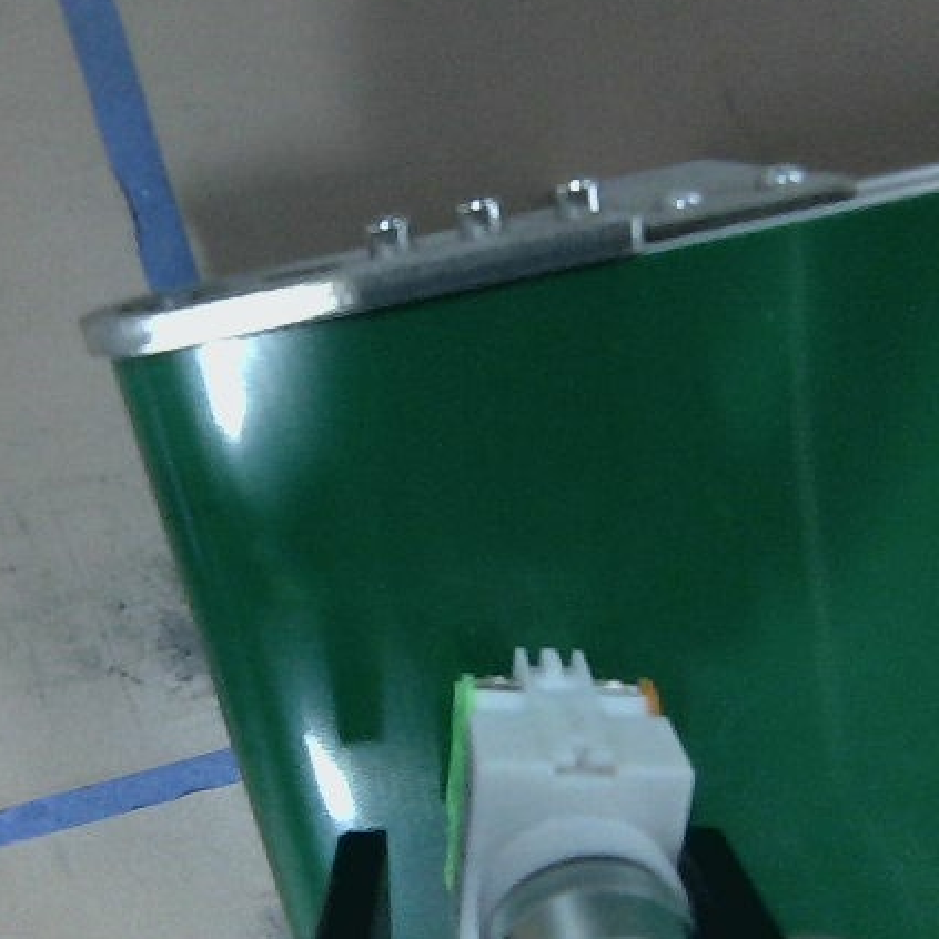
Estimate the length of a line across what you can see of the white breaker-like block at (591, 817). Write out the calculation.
Physical size ~ 2.9 cm
Edges: (467, 811), (686, 822)
Size in the image = sqrt((686 - 467)**2 + (822 - 811)**2) = 219 px
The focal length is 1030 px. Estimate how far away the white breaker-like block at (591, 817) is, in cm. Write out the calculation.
Depth = focal length * physical size / size in the image = 1030 * 2.9 / 219 = 13.6 cm
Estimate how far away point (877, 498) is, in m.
0.170
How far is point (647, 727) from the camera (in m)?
0.149
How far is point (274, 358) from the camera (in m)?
0.151
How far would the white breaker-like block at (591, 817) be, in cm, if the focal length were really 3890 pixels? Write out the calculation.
Depth = focal length * physical size / size in the image = 3890 * 2.9 / 219 = 51.5 cm
